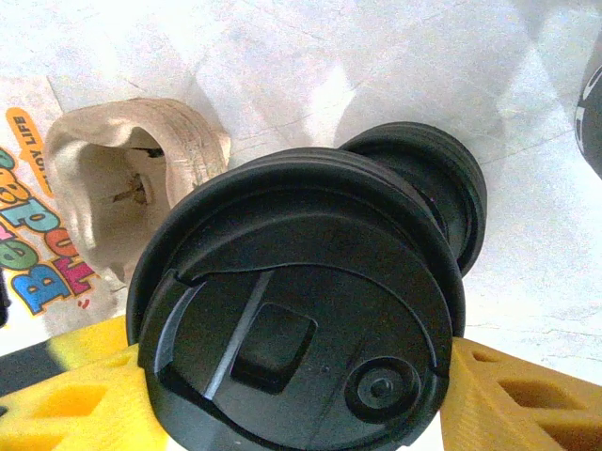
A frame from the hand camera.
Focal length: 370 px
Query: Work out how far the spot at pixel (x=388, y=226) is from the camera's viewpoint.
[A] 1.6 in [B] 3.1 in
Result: [B]
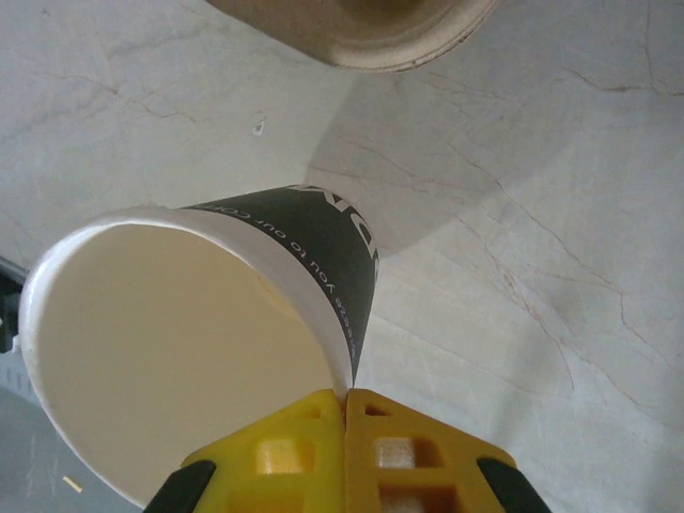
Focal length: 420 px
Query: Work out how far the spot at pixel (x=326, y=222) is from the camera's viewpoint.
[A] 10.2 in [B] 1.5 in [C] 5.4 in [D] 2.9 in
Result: [C]
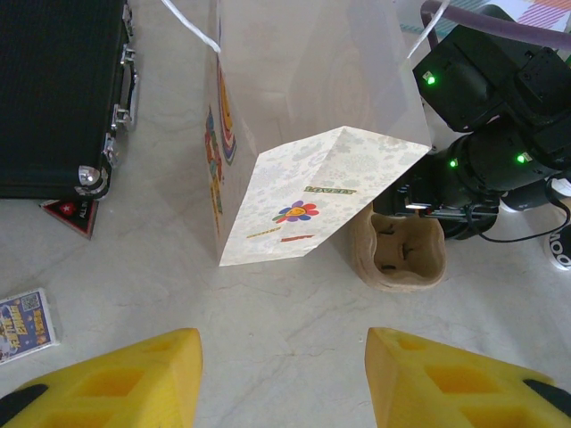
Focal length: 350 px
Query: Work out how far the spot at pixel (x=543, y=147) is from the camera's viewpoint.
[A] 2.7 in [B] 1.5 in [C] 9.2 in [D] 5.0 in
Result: [C]
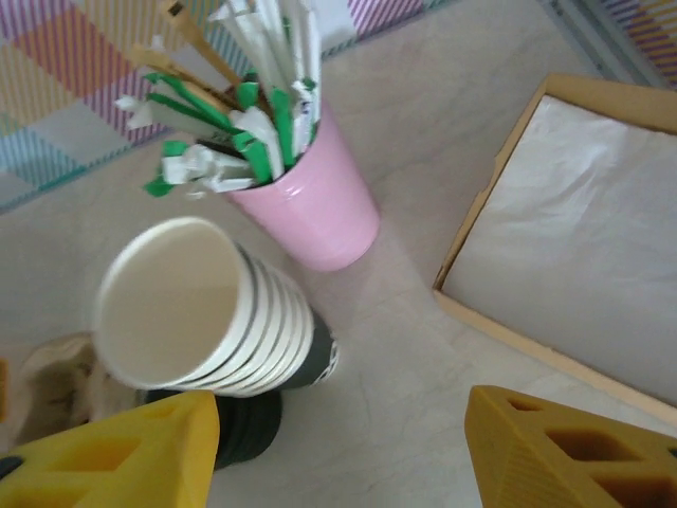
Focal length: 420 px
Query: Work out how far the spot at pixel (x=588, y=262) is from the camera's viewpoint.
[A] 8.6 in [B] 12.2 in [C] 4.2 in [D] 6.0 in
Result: [B]
